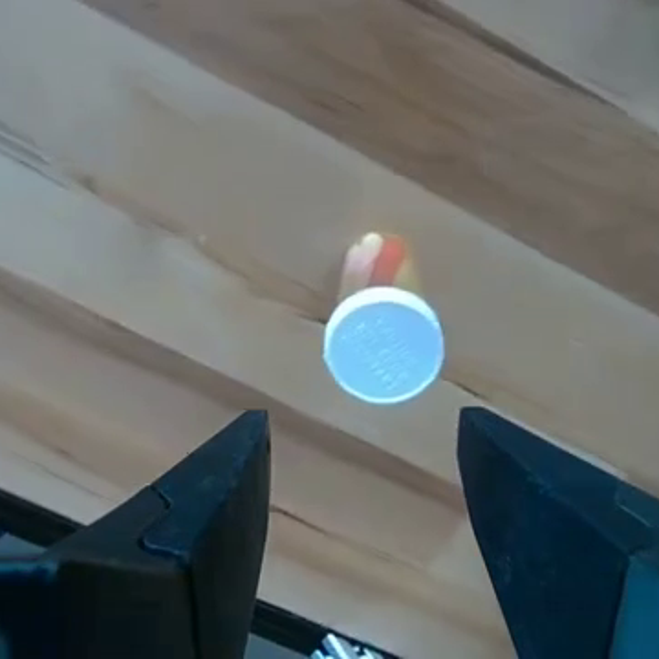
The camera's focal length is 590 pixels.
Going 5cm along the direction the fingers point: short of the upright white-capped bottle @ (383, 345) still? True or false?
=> False
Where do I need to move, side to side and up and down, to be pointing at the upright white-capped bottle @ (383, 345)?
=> Right 0.3cm; up 0.9cm
